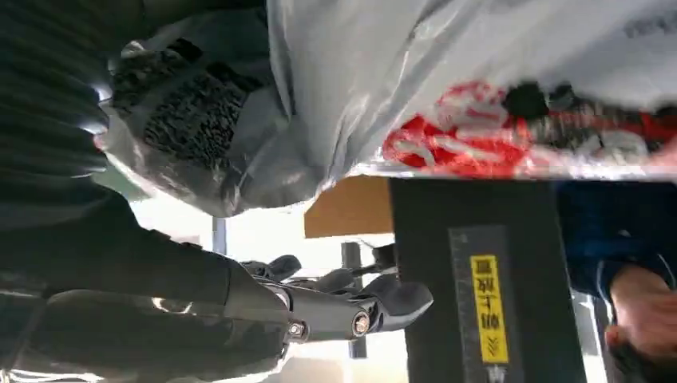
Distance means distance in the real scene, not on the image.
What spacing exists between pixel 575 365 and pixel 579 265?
2.451 ft

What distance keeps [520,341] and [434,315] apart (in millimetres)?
75

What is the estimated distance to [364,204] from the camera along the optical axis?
1.677 feet

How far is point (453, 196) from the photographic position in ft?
1.111

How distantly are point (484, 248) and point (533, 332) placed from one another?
3.24 inches

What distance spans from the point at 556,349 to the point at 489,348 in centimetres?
5.4

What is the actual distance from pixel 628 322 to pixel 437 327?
698 millimetres

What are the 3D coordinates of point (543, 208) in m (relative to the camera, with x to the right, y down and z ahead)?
(0.189, 0.014, 0.318)

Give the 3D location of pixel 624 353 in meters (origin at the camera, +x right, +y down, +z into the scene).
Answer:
(0.612, 0.341, 0.733)

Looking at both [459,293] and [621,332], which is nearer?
[459,293]

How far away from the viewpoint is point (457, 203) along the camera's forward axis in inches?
13.25

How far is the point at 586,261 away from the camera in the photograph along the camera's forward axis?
0.888 m

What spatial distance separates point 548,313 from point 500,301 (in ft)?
0.131

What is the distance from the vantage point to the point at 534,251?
1.028ft

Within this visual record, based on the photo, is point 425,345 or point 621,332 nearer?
point 425,345

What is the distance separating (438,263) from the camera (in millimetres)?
333

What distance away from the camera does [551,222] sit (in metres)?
0.314

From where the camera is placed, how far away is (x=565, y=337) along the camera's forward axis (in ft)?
0.971

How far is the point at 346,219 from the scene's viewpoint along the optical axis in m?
0.521

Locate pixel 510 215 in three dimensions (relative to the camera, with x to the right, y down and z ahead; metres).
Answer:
(0.161, 0.021, 0.323)
